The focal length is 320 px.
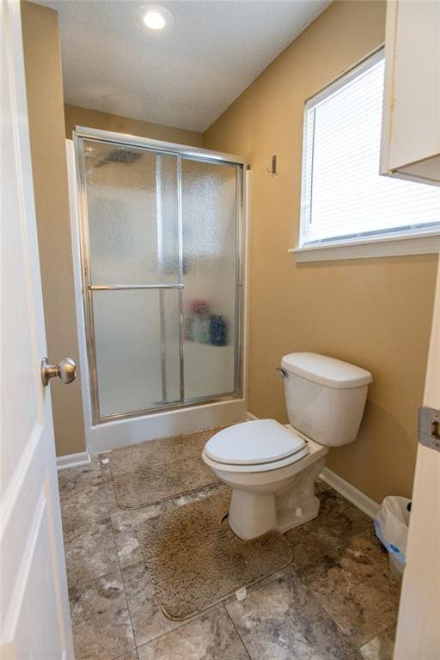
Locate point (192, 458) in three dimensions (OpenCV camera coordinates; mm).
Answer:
(-173, 822, 2045)

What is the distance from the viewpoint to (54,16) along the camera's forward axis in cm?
163

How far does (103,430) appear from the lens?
2104 millimetres

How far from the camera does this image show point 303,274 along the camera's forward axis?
1.83 metres

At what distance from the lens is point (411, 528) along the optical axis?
64cm

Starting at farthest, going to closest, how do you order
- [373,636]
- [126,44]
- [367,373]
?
[126,44]
[367,373]
[373,636]

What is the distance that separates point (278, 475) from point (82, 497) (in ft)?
3.54

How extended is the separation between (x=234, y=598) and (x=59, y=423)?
4.39 ft

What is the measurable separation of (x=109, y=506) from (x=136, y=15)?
8.18ft

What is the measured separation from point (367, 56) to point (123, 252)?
5.26ft

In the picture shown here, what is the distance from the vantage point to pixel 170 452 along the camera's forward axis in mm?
2113

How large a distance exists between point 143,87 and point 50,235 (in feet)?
4.31

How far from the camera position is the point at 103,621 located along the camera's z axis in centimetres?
107

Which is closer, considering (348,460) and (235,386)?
(348,460)

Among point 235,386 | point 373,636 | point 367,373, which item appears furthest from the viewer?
point 235,386

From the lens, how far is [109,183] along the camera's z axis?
2002 millimetres

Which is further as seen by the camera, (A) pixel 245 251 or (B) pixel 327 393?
(A) pixel 245 251

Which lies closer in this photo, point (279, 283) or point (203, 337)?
point (279, 283)

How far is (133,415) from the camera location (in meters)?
2.23

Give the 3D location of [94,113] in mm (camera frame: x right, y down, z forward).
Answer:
(-991, -1707, 2514)

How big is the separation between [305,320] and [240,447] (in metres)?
0.84

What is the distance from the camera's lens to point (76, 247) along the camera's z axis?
1863 millimetres

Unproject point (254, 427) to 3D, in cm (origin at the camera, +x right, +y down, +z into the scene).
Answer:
(17, 47, 152)
